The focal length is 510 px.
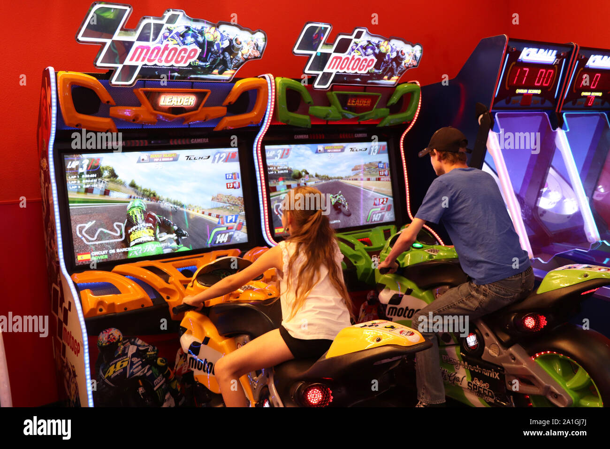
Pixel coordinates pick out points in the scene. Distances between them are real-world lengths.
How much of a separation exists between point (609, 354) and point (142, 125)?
2618 millimetres

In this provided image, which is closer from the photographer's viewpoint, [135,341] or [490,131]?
[135,341]

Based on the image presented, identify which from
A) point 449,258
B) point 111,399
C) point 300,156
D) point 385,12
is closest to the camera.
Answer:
point 111,399

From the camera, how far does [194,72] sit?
2.82 metres

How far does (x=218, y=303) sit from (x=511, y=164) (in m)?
2.90

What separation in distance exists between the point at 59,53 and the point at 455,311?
301 cm

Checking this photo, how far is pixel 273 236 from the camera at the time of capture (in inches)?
134

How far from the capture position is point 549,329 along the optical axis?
2400 mm

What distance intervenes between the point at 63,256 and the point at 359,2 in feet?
11.5

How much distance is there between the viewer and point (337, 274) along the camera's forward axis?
2.13m

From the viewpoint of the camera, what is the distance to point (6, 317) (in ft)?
10.5

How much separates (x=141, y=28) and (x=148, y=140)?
0.67 metres

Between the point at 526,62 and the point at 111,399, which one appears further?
the point at 526,62

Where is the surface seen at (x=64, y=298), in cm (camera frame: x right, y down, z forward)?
(-127, 39, 270)

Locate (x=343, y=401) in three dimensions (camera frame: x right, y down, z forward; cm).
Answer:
(14, 66, 192)

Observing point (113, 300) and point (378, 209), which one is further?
point (378, 209)

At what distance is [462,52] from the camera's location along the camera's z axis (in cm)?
538

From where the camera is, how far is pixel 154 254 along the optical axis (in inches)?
117

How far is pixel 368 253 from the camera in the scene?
11.5ft

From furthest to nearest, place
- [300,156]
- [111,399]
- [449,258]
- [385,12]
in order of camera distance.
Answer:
1. [385,12]
2. [300,156]
3. [449,258]
4. [111,399]

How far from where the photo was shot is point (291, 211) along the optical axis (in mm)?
2129

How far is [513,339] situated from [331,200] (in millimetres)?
1637

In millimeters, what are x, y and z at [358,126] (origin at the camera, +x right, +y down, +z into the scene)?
(395, -719, 3762)
